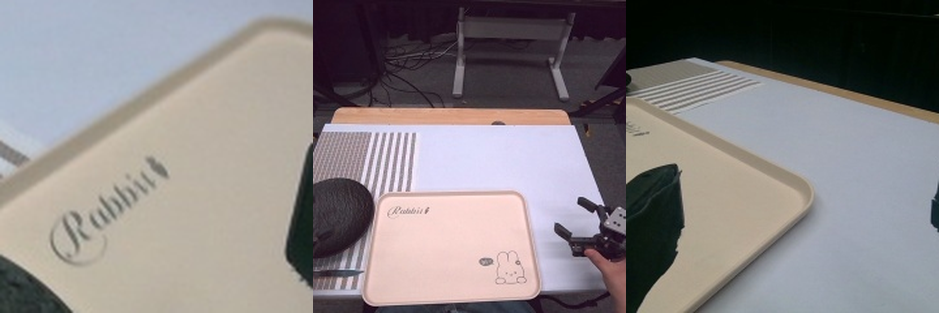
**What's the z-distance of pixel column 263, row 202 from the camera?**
32.5 centimeters

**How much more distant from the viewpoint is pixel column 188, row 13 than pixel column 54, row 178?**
23.7 centimeters

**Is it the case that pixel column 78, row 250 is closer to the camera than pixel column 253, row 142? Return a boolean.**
true

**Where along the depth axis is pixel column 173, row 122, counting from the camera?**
37.9 centimeters

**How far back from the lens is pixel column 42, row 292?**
21.8 centimeters

